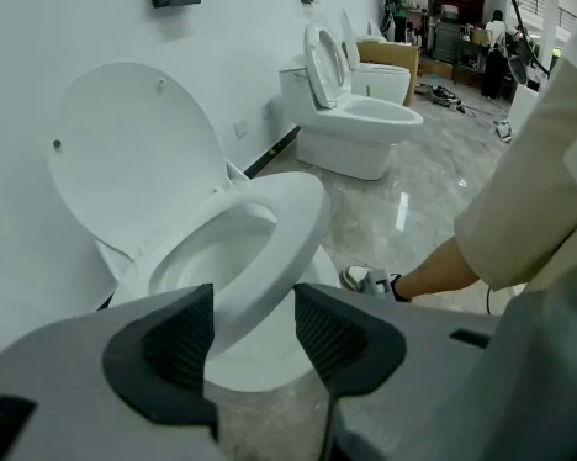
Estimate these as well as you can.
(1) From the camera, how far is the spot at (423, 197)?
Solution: 98.9 cm.
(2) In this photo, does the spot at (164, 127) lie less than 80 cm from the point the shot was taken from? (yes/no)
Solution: Yes.
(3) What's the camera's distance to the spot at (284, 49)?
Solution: 87.8 cm.
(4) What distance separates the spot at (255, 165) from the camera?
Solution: 117.9 cm.
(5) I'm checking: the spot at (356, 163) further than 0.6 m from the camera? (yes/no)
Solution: Yes.
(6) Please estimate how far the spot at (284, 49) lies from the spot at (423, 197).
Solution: 127.4 cm.
